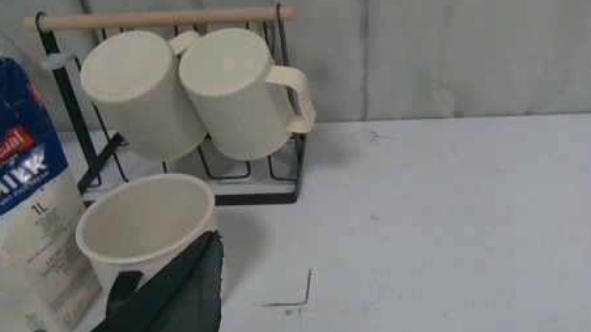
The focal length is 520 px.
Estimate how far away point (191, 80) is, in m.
0.413
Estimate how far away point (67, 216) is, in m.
0.374
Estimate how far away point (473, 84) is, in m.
0.608
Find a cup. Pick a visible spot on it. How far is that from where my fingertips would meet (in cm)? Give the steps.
Where the fingertips would meet: pixel (411, 234), depth ≈ 10.0 cm
Cup: pixel (144, 220), depth ≈ 41.9 cm
Forward = object depth − fingertip depth = 41.9 − 10.0 = 31.9 cm
Right of the fingertips ≈ -19.1 cm
Down from the fingertips ≈ 6.1 cm
Distance = √(forward² + right² + down²) = √(31.9² + (-19.1)² + 6.1²) = 37.7 cm
